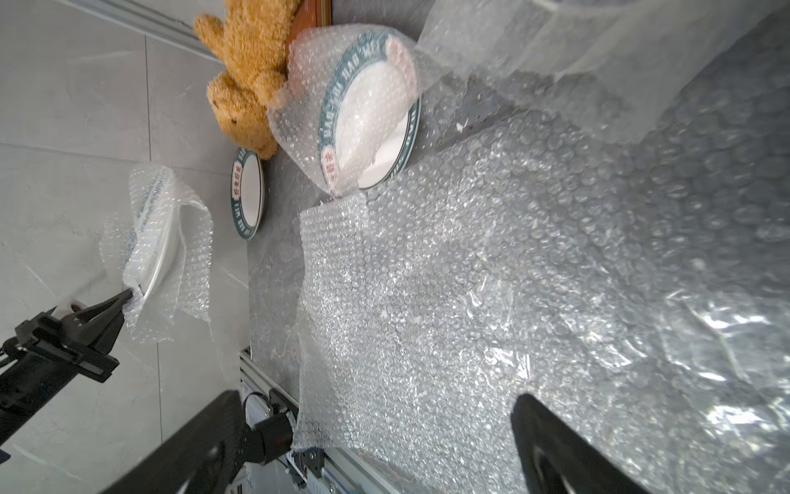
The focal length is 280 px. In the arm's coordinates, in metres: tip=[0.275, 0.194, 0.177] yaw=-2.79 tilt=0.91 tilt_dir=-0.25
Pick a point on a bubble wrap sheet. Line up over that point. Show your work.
Bubble wrap sheet: at (569, 268)
Where the gripper would land: (543, 322)
Offset right in the picture: about 0.017 m
Offset up in the picture: about 0.037 m
Picture right, in the arm's axes = (cos(yaw), sin(yaw)) = (cos(-2.79), sin(-2.79)) = (-0.939, -0.344)
Picture up, in the arm's axes = (-sin(yaw), cos(yaw)) = (0.344, -0.939)
Move = offset right * picture right + offset up * picture up = 0.017 * (-0.939, -0.344) + 0.037 * (0.344, -0.939) = (-0.003, -0.041) m
New position = tip + move = (0.275, 0.194) + (-0.003, -0.041) = (0.272, 0.153) m
Distance to move = sqrt((-0.003)^2 + (-0.041)^2) = 0.041 m
Lined up to begin with (within 0.02 m)? 0.041 >= 0.02, so no
